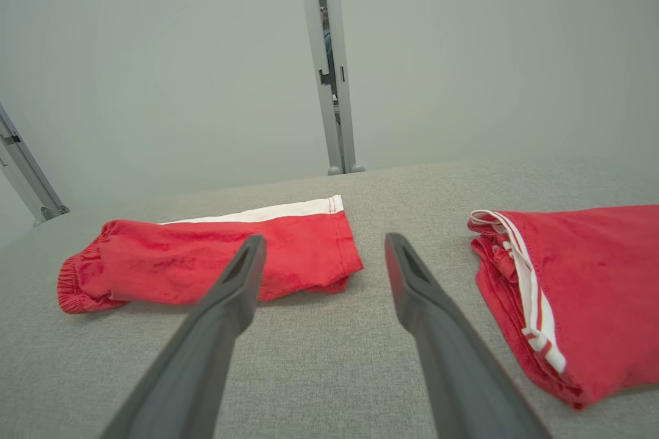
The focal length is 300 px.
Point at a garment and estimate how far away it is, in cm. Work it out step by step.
Position in the image: (150, 263)
Edges: (59, 275), (353, 242)
Apparent span = √((353 - 59)² + (275 - 242)²) = 296 px
Physical span ≈ 30.9 cm
Depth = focal length · physical span / apparent span = 300 · 30.9 / 296 = 31.3 cm
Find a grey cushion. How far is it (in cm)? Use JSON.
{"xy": [33, 367], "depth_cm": 26.6}
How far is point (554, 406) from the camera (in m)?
0.178
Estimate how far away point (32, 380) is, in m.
0.256
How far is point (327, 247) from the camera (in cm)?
30.7
